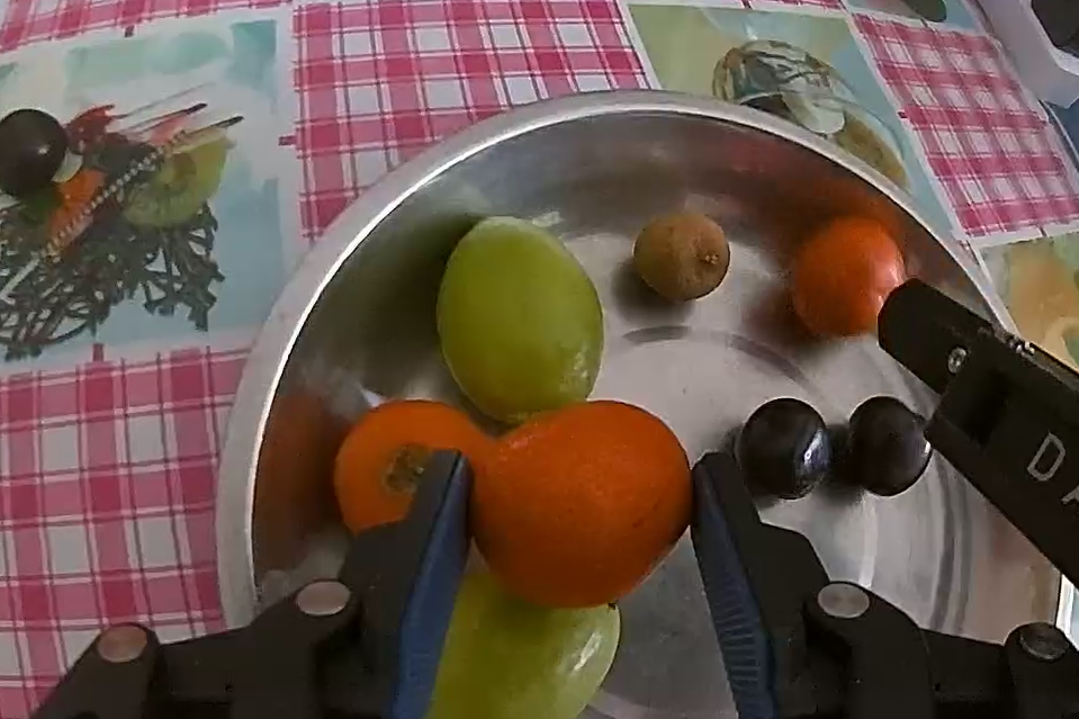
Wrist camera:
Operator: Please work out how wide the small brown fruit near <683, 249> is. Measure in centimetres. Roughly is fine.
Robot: 3
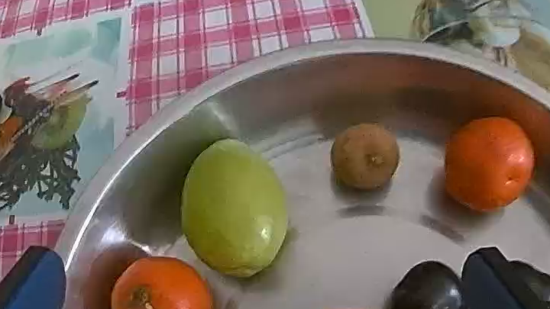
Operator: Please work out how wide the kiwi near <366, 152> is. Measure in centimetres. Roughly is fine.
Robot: 3
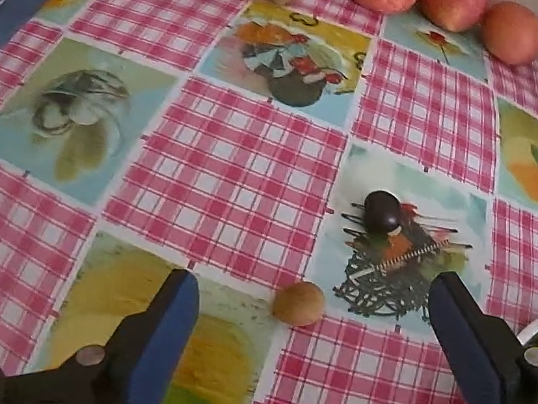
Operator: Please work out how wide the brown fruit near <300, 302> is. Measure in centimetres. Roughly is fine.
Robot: 3
